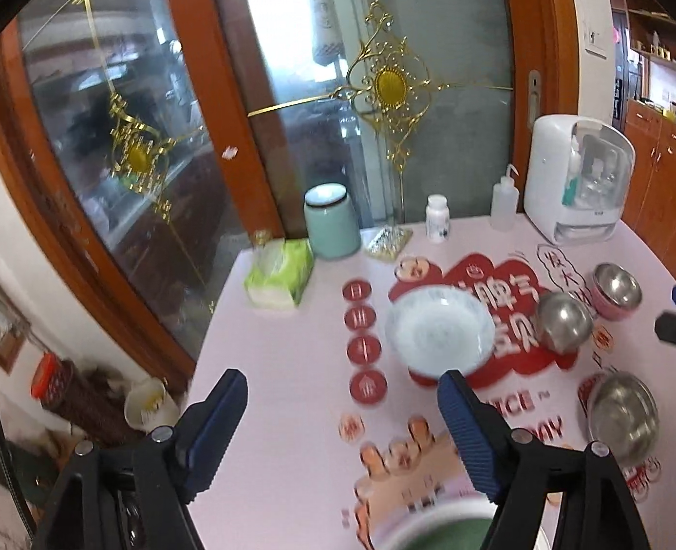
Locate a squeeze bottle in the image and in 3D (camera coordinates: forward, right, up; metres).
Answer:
(504, 205), at (0.594, 0.376, 0.165)

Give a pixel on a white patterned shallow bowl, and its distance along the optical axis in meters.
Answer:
(438, 331), 0.463 meters

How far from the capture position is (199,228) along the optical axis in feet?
2.538

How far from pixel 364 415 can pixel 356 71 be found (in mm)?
623

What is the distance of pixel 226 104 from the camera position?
512mm

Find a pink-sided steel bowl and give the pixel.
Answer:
[616, 285]

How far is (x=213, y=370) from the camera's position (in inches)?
19.24

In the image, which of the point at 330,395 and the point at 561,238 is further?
the point at 561,238

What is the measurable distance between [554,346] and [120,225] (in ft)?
3.629

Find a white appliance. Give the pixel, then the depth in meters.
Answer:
(576,179), 0.474 meters

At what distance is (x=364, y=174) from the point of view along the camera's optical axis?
67.3 centimetres

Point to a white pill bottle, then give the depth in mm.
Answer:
(437, 219), 596 mm

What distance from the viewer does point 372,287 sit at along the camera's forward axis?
0.573 m

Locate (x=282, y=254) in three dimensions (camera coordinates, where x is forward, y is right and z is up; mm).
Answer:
(597, -111, 42)

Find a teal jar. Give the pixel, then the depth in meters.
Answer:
[331,222], 0.594 meters

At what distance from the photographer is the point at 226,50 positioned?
17.46 inches

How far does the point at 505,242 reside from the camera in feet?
1.994

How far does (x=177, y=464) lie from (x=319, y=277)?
0.563m

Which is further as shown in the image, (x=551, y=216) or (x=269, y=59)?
(x=551, y=216)

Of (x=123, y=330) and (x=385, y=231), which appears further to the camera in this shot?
(x=123, y=330)

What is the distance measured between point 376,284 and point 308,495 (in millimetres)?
395

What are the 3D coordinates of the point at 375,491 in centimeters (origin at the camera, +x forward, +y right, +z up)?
(30.4, 4.7, -27.1)

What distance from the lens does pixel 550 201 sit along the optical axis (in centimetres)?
52.1
